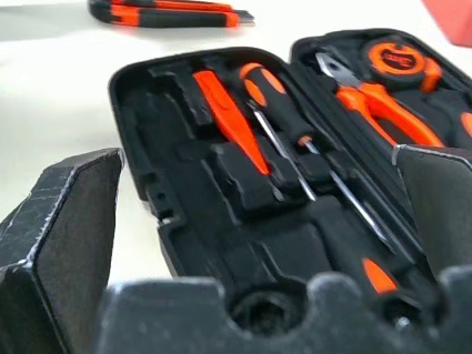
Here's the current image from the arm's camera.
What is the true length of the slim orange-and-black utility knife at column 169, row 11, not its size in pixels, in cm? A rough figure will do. approx. 16cm
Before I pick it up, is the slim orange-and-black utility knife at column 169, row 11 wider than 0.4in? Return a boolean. true
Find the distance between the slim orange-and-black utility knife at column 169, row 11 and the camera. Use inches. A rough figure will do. approx. 16in
